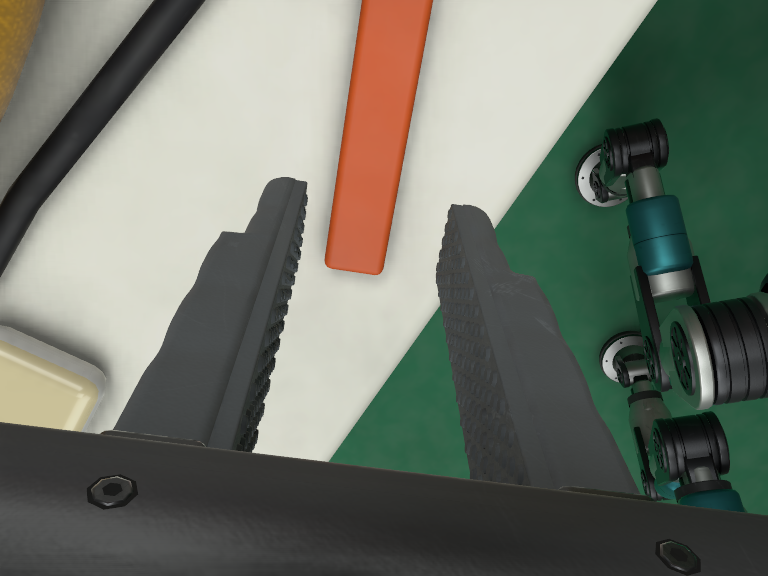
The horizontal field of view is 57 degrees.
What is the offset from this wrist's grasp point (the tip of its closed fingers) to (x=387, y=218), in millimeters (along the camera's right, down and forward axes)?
(5, -17, 134)

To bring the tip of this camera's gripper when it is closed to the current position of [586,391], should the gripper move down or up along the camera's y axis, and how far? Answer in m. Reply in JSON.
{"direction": "down", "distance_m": 0.035}

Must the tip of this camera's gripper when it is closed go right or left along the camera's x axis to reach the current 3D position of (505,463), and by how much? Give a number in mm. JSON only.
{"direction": "right", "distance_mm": 22}

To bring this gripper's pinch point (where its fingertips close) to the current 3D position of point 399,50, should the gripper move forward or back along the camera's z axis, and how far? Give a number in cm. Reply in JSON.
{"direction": "forward", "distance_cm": 10.0}

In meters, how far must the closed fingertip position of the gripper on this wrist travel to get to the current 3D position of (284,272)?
0.063

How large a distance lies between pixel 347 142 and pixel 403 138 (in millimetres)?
26

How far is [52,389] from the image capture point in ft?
1.208

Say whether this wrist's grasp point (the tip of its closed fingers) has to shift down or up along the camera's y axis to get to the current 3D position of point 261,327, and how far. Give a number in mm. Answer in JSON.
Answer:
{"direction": "down", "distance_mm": 24}

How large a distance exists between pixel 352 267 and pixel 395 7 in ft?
0.401

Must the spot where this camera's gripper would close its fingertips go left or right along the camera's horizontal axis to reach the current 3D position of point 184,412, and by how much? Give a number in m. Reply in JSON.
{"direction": "left", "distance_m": 0.025}

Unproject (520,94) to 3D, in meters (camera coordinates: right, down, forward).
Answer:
(0.063, -0.089, 0.328)

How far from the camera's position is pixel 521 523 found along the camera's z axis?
0.247 feet

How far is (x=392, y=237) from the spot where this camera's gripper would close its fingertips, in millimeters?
151

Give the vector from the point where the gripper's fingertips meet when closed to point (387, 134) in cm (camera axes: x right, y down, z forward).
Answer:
(0.5, -5.3, 11.6)

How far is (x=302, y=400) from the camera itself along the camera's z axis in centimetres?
40.2

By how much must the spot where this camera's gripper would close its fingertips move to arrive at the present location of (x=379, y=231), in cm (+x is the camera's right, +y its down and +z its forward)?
(0.1, -1.1, 13.7)

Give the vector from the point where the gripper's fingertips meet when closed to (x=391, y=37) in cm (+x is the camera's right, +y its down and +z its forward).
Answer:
(0.6, -9.1, 9.7)

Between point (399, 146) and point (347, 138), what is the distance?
2.4 cm

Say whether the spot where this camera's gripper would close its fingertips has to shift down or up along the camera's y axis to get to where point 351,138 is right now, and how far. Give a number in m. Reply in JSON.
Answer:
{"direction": "up", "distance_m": 0.051}

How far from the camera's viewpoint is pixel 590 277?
3.909 ft
